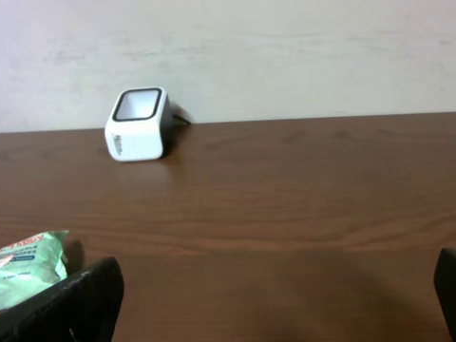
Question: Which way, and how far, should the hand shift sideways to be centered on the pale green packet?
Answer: left by 232 mm

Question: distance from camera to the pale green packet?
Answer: approx. 273 mm

